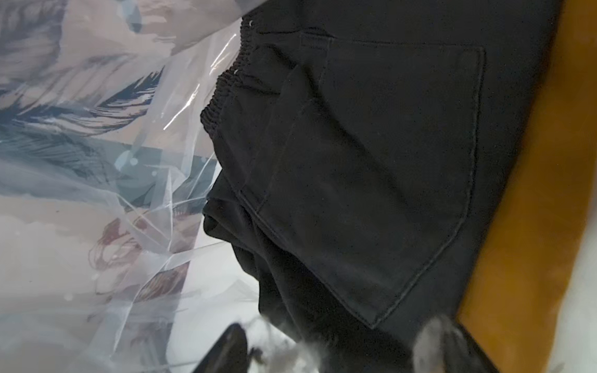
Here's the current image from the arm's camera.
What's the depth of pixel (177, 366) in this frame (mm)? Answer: 516 mm.
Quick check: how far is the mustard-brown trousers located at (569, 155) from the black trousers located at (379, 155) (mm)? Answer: 92 mm.
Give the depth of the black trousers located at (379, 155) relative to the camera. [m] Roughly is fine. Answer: 0.20 m.
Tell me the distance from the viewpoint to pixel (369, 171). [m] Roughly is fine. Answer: 0.20 m.
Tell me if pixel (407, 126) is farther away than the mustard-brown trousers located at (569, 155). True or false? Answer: True.
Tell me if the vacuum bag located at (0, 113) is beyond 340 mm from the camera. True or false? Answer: True.
